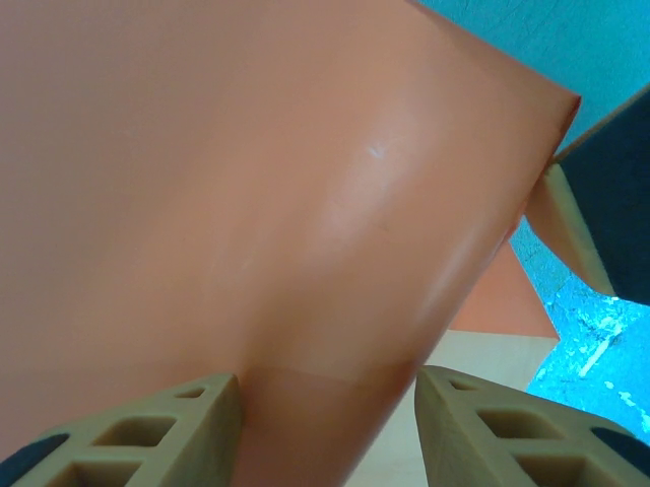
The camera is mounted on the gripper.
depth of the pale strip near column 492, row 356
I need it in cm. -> Around 15.7 centimetres.
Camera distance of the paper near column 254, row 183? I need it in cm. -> Depth: 8.9 centimetres.
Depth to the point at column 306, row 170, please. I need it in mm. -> That's 86 millimetres.
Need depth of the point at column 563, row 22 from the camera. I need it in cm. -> I'd estimate 16.5 centimetres.
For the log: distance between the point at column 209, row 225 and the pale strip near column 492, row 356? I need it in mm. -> Roughly 125 millimetres.
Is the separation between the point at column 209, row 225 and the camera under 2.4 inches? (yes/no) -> no
